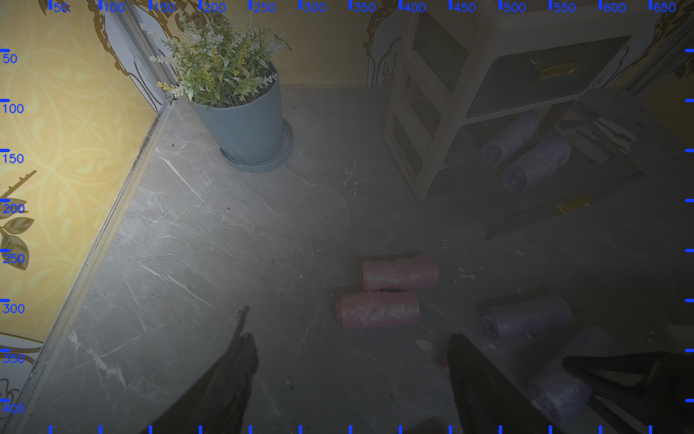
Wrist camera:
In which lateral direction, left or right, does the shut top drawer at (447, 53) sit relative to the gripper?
Right
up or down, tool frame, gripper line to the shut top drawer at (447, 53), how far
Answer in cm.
11.3 cm up
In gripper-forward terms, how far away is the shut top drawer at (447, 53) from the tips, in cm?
26.3 cm
